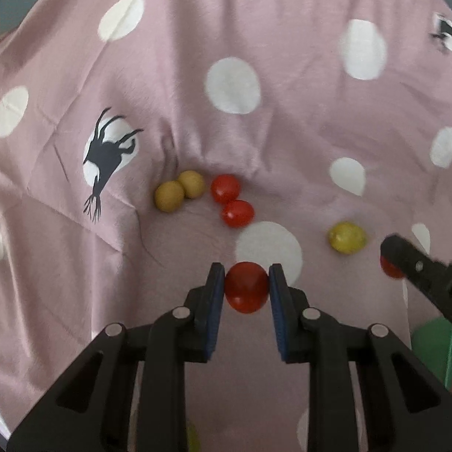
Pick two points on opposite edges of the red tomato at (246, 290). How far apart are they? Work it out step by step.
Real size ≈ 2.9 cm
Opposite edges: (246, 261), (246, 314)
Size in pixels = 314 - 261 = 53 px
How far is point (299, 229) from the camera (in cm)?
24.2
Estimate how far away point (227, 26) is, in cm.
18.5
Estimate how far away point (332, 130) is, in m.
0.266
